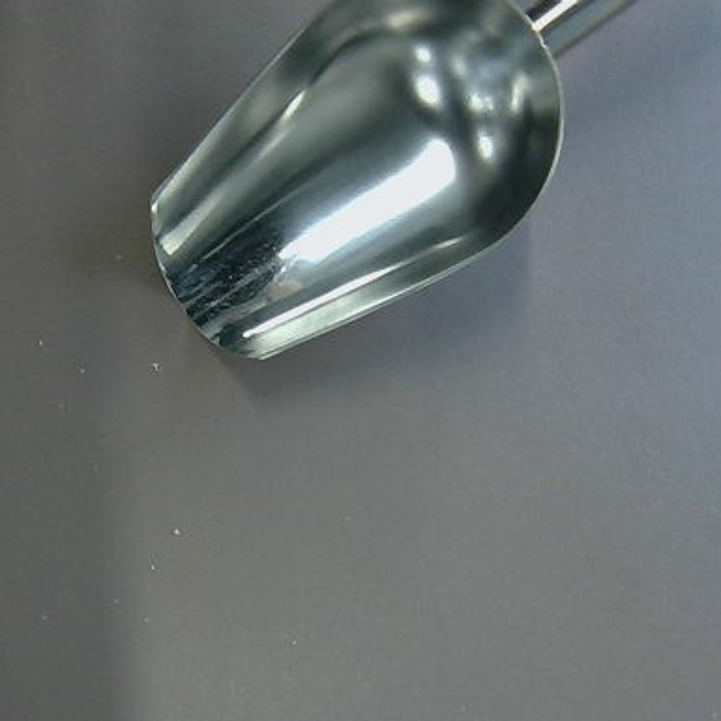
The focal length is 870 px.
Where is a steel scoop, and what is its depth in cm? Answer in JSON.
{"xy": [362, 169], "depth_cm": 30.3}
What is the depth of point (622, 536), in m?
0.33
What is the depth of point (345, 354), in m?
0.33
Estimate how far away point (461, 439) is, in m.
0.33
